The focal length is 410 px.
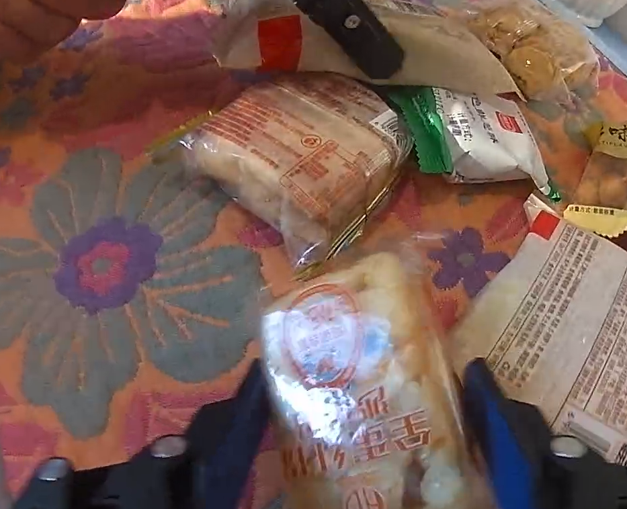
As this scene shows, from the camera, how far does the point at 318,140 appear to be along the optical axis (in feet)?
0.435

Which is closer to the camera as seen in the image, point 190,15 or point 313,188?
point 313,188

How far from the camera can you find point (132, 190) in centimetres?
16.0

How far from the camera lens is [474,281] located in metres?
0.151

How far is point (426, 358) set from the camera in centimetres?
9.4

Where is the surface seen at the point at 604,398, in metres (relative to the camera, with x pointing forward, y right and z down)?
(0.100, 0.089, 0.045)

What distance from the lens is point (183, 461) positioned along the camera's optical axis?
0.237 ft

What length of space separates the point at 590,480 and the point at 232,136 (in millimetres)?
140

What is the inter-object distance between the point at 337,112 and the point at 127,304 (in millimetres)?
101

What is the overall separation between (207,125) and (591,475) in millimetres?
153

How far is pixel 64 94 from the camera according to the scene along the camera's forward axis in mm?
184

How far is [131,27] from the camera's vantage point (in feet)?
0.690

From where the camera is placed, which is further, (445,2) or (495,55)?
(445,2)

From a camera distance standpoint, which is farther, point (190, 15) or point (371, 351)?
point (190, 15)

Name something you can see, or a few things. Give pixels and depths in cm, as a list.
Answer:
- red round stamp (323, 336): 10.4 cm

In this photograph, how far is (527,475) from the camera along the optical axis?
0.211 feet

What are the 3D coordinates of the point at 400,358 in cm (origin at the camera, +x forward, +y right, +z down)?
(9.5, 2.0, 2.5)

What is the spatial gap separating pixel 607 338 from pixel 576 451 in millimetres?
64
